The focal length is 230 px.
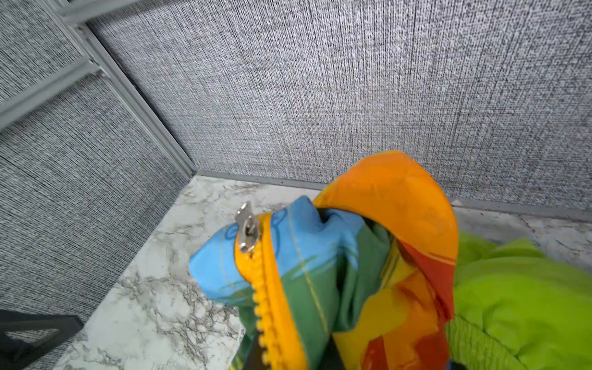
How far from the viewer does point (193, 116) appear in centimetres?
66.2

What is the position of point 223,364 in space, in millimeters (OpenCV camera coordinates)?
(-132, 305, 430)

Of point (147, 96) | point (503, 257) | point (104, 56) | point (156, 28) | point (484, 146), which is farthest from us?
point (147, 96)

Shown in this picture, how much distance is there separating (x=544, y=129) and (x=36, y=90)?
946mm

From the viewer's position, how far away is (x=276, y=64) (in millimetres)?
451

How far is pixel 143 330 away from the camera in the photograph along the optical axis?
51.7 centimetres

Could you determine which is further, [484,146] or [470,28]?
[484,146]

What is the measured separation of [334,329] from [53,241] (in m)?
0.770

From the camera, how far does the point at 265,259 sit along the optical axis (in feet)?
0.239

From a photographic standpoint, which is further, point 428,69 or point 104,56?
point 104,56

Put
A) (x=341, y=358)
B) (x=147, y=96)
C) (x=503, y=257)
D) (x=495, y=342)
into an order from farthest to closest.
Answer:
1. (x=147, y=96)
2. (x=503, y=257)
3. (x=495, y=342)
4. (x=341, y=358)

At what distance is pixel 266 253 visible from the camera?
7.3 cm

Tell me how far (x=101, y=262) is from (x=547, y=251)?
1.012 m

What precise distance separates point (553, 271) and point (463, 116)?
0.238 metres

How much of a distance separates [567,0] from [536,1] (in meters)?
0.028

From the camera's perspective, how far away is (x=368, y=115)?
45.4 cm

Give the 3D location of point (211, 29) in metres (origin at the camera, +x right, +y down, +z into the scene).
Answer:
(-0.165, -0.285, 0.445)

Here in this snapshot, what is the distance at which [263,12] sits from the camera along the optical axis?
0.386m

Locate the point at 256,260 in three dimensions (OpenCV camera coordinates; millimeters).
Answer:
(-13, 22, 74)

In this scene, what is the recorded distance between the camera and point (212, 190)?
0.733 meters

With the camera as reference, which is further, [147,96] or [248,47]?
[147,96]

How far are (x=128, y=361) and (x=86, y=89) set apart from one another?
1.952 ft

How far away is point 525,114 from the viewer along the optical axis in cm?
35.2
